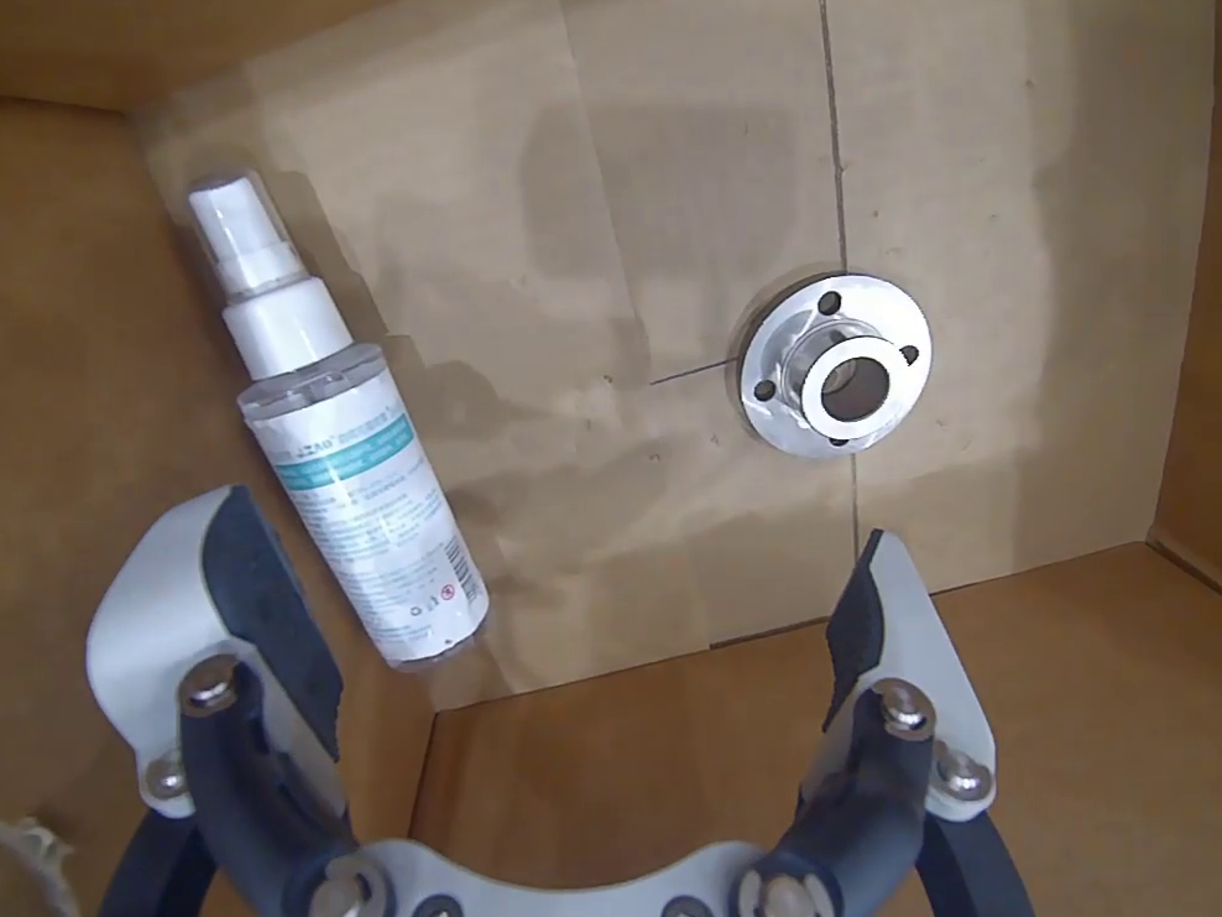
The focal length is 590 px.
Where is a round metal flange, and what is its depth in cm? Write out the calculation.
Position in the image: (833, 366)
Endpoints: (763, 437), (906, 294)
Apparent span = sqrt((906 - 763)^2 + (437 - 294)^2) = 202 px
True span: about 5.7 cm
Distance = focal length * true span / apparent span = 590 * 5.7 / 202 = 16.6 cm
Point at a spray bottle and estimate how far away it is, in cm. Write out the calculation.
Position in the image: (327, 417)
Endpoints: (200, 183), (460, 647)
Apparent span = sqrt((460 - 200)^2 + (647 - 183)^2) = 532 px
True span: about 13.7 cm
Distance = focal length * true span / apparent span = 590 * 13.7 / 532 = 15.2 cm
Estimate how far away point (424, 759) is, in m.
0.230
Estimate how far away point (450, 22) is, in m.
0.138
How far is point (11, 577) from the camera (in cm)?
9.5
